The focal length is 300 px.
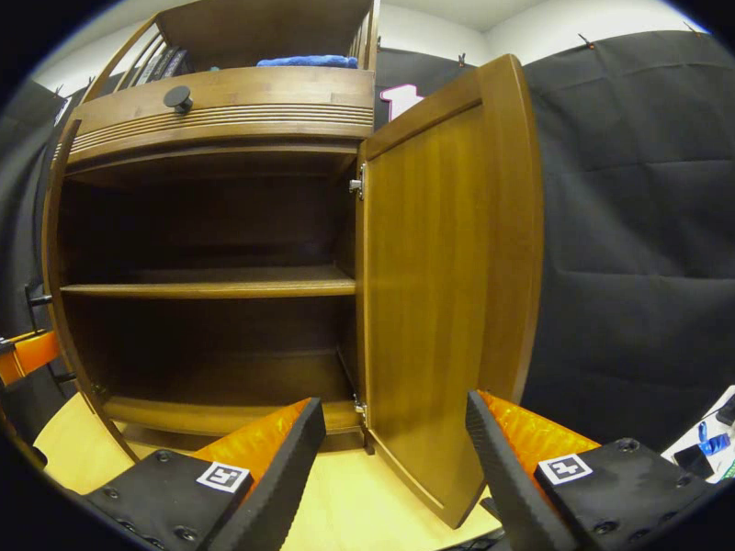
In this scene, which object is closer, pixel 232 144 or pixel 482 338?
pixel 482 338

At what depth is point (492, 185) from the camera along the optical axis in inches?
6.48

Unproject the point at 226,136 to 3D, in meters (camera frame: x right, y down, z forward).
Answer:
(-0.190, -0.207, 0.315)

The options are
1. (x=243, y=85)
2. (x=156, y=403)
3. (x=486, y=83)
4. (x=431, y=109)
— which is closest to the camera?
(x=486, y=83)

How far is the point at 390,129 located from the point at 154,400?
68.9 centimetres

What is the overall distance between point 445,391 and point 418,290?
108mm

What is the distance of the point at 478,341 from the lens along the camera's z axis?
19.0 centimetres

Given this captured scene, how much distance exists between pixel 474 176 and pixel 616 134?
0.94 metres

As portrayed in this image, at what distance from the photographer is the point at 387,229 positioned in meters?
0.33

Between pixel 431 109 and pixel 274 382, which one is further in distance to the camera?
pixel 274 382

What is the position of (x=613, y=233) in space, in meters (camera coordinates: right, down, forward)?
(0.754, -0.148, 0.662)

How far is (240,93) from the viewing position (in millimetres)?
311

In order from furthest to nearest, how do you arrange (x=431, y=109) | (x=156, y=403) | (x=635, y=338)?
(x=635, y=338)
(x=156, y=403)
(x=431, y=109)

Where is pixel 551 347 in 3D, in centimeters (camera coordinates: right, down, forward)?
(65.4, 29.6, 87.1)

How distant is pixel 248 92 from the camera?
0.31 m

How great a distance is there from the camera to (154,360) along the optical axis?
24.50 inches

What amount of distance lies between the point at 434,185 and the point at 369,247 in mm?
172

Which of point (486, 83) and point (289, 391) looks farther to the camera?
point (289, 391)

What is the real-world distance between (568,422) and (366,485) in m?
0.82

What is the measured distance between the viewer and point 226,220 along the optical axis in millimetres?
661

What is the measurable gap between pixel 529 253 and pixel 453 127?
5.08 inches

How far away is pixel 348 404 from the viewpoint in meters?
0.54

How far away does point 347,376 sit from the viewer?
2.186 ft
